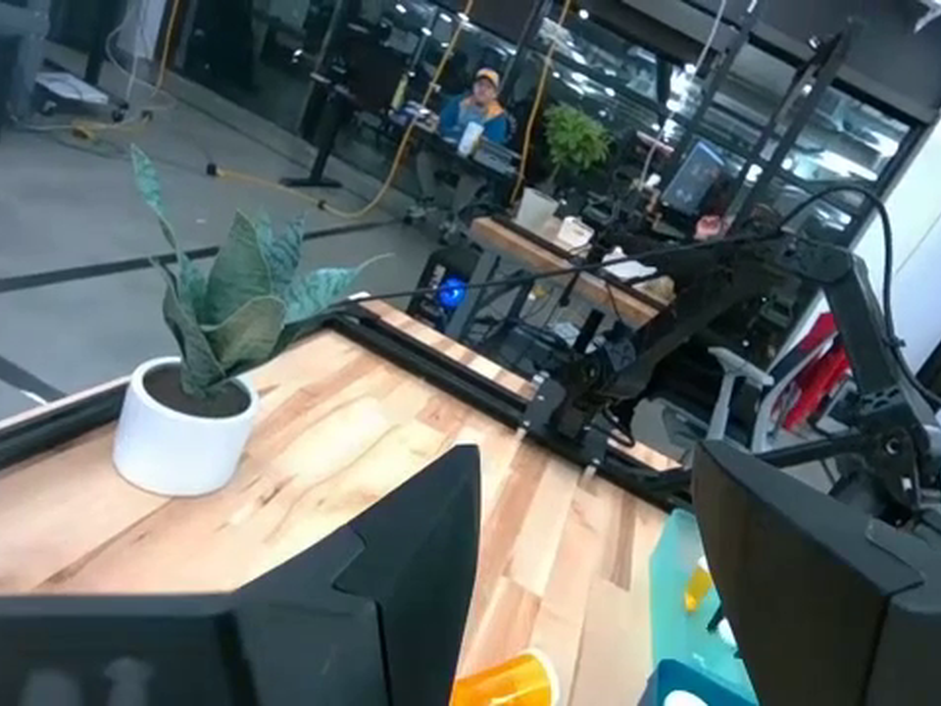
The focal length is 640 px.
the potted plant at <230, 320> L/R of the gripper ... Left.
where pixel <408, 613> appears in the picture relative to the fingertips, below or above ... Below.
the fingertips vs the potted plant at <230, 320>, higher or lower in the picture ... Lower.
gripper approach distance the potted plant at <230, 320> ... 12.9 inches.
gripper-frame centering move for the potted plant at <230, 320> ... Left by 8.6 inches, down by 2.8 inches.
